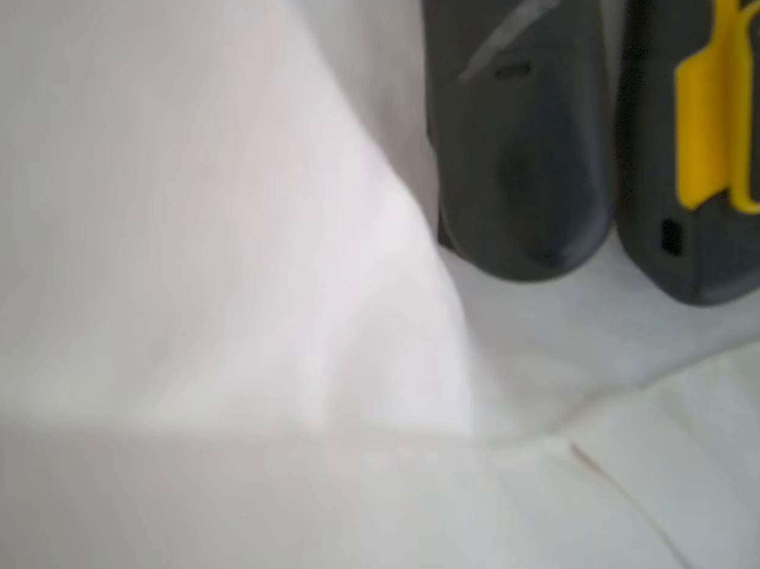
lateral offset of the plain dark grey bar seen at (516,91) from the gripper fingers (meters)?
0.028 metres right
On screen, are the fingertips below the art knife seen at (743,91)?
yes
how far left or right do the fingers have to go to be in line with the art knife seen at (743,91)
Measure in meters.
0.065 metres right
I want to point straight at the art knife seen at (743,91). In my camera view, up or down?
up
